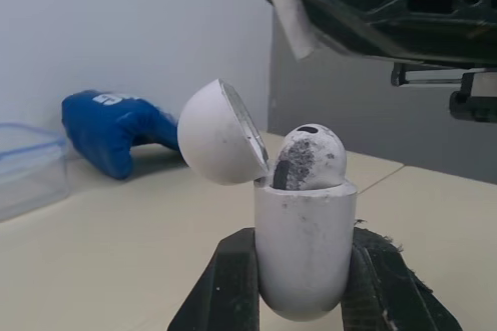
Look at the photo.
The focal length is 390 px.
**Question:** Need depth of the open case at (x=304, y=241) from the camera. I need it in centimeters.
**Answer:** 7.4 cm

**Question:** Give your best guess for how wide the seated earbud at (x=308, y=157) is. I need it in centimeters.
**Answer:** 1.3 cm

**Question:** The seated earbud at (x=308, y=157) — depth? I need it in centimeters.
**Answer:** 7.3 cm

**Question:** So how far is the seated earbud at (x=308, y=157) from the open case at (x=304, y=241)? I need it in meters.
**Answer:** 0.016 m

